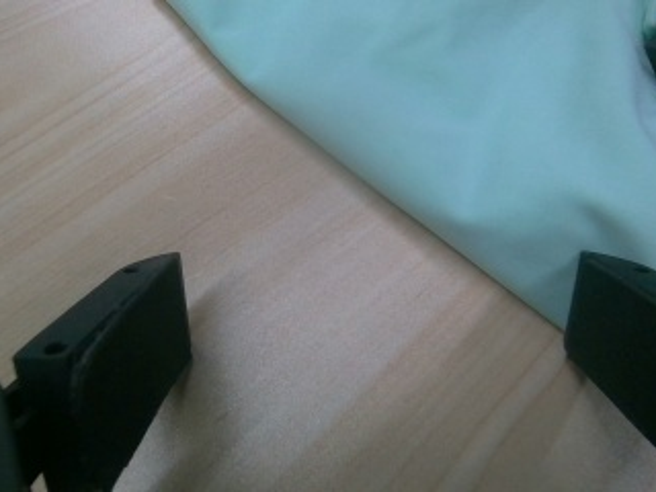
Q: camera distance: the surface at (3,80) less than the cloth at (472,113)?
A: Nope.
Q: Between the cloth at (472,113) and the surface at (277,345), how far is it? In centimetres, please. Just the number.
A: 7.4
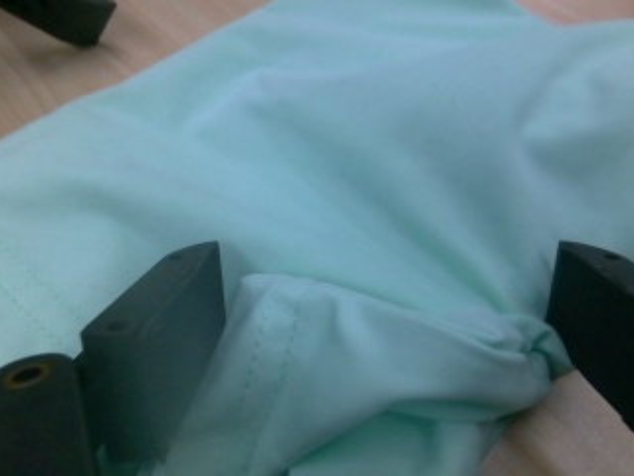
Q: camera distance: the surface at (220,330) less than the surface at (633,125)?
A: Yep.
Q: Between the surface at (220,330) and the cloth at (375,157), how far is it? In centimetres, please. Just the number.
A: 6.0
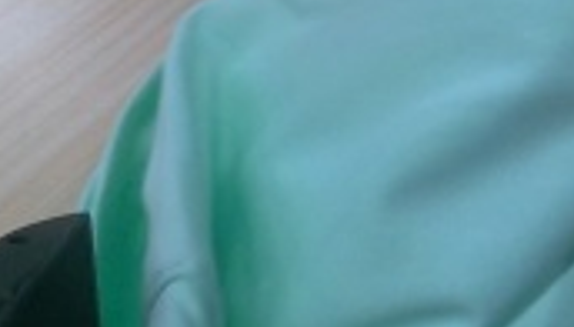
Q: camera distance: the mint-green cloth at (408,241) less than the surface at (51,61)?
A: Yep.
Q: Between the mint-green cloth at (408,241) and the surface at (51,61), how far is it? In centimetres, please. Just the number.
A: 14.4
